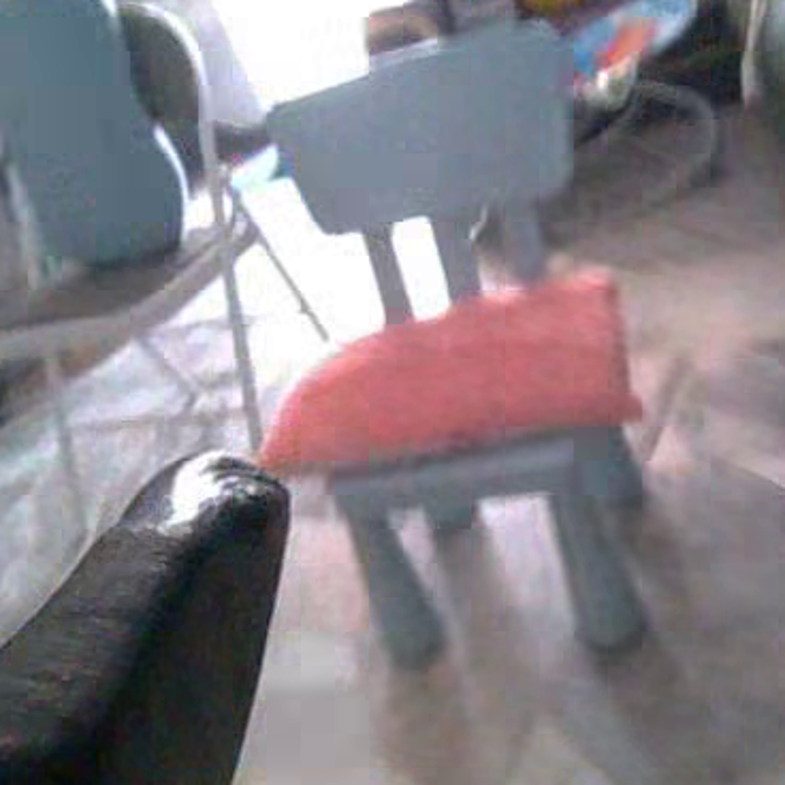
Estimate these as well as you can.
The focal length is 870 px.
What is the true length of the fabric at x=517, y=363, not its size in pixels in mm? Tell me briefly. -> The actual length of the fabric at x=517, y=363 is close to 391 millimeters.
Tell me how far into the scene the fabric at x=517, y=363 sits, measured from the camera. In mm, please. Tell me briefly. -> In this image, the depth of the fabric at x=517, y=363 is roughly 915 millimeters.
